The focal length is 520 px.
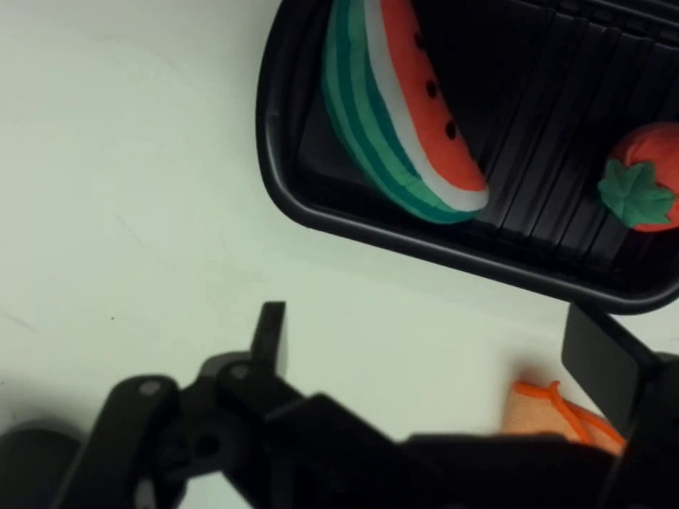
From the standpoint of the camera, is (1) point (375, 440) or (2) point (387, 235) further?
(2) point (387, 235)

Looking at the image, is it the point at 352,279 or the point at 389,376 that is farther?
the point at 389,376

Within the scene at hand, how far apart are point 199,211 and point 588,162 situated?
8.72 inches

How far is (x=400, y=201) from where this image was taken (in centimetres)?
26.3

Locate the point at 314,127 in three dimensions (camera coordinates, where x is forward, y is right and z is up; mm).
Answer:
(288, -14, 70)

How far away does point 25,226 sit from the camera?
31.6cm

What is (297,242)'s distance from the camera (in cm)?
31.4

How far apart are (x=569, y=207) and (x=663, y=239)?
2.01 inches

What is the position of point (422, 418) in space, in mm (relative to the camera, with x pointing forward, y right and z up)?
(352, 56, -111)

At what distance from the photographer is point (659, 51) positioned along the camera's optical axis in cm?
26.9

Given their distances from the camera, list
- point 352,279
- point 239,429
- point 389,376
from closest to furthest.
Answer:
point 239,429
point 352,279
point 389,376

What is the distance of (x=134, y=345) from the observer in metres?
0.342

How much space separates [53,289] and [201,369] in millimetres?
109

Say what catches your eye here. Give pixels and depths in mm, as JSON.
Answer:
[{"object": "ridged black tray", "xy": [544, 126], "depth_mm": 284}, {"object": "peach cloth", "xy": [527, 417], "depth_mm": 327}, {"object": "watermelon slice", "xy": [407, 114], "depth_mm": 235}]

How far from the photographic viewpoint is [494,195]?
0.296m

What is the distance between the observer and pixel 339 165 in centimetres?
29.4

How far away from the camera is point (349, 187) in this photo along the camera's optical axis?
297 millimetres

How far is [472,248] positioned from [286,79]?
0.435 feet
